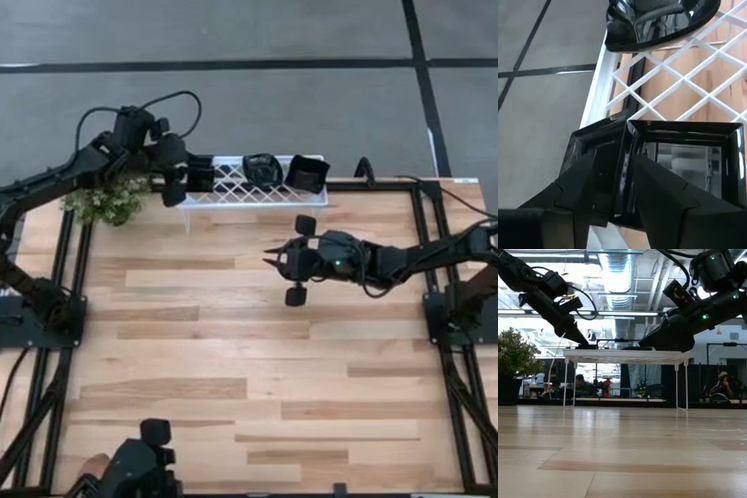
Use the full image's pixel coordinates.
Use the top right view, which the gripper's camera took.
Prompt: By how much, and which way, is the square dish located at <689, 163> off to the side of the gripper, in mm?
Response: Right: 43 mm.

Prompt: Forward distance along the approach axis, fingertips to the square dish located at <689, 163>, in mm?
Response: 14 mm.

